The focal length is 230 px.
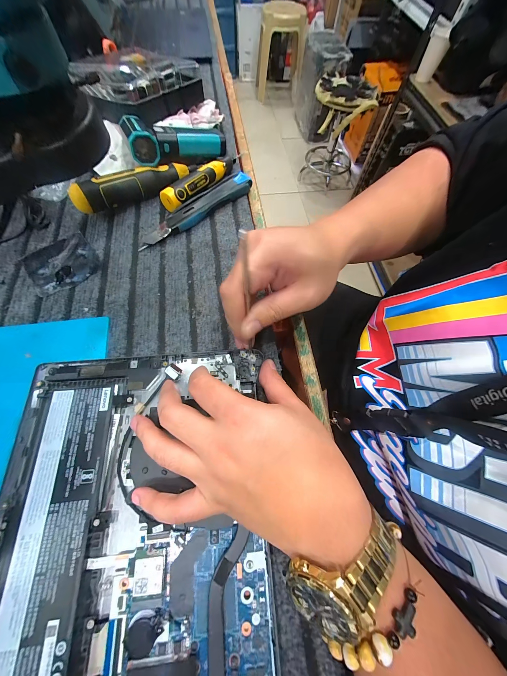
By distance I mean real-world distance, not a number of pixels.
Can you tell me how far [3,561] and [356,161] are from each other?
229.0 cm

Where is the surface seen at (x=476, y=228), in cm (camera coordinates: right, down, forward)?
(20.3, -10.0, 20.6)

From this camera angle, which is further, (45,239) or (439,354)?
(45,239)

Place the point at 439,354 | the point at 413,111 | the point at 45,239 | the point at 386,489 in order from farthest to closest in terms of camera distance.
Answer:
1. the point at 413,111
2. the point at 45,239
3. the point at 386,489
4. the point at 439,354

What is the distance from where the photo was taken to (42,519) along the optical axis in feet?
0.582

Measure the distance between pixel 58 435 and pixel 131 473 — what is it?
0.074m

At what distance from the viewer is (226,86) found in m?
0.480

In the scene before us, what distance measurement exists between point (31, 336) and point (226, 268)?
0.759ft

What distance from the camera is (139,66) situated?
1.152 feet

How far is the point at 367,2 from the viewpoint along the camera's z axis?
1516 mm

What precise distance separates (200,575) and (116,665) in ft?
0.223

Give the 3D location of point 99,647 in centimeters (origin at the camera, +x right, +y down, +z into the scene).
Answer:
(-10.6, 21.3, 15.5)

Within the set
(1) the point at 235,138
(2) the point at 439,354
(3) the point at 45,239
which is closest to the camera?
(2) the point at 439,354

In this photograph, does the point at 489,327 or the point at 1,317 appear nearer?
the point at 489,327

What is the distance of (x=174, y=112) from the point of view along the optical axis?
36.3 centimetres

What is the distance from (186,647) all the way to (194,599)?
2.4 centimetres

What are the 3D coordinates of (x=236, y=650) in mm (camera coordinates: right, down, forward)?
(-12, 220, 159)

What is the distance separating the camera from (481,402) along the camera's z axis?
6.89 inches

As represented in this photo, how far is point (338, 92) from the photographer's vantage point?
1170 millimetres

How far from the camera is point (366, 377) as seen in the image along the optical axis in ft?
0.971

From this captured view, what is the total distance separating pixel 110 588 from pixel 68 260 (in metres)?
0.337

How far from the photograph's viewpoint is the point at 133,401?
0.731 feet

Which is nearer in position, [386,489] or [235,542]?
[235,542]
